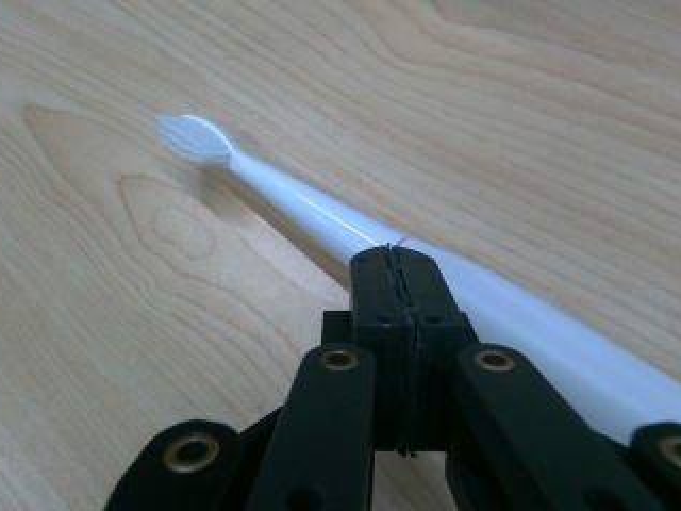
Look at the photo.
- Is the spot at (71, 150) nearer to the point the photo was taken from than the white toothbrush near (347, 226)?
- no
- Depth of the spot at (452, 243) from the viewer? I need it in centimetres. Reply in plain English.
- In camera coordinates, the spot at (452, 243) has a depth of 13 centimetres.
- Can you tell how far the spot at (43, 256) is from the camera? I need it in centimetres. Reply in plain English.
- The depth of the spot at (43, 256) is 14 centimetres.
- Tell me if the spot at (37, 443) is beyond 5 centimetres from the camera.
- yes
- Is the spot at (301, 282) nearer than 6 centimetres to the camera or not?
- no
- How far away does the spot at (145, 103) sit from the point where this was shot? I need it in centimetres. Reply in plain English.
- In camera coordinates, the spot at (145, 103) has a depth of 17 centimetres.
